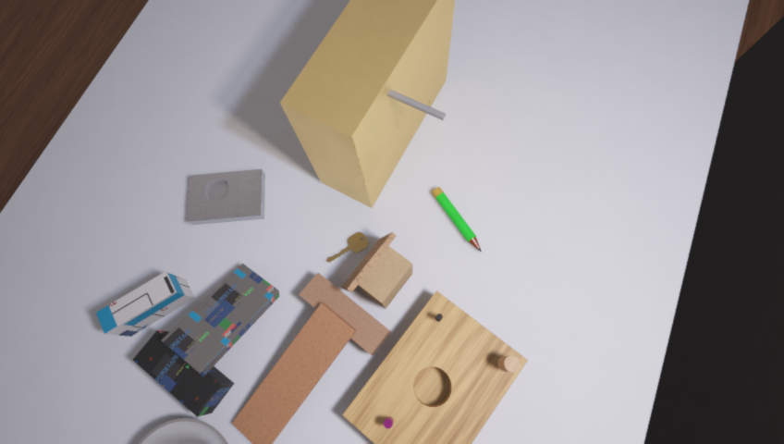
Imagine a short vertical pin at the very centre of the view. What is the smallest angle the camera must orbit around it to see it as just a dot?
18 deg
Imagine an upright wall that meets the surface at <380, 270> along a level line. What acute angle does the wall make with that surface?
90 deg
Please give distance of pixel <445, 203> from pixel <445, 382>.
21 cm
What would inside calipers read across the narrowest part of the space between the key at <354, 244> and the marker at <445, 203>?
10 cm
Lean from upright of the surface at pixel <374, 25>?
90 deg
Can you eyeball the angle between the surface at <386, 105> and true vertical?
0 deg
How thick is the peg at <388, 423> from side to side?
1 cm
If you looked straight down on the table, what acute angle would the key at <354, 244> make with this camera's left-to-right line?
32 deg
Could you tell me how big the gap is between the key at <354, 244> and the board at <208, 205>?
10 cm
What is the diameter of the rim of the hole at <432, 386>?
4 cm
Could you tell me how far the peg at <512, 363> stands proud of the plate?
4 cm
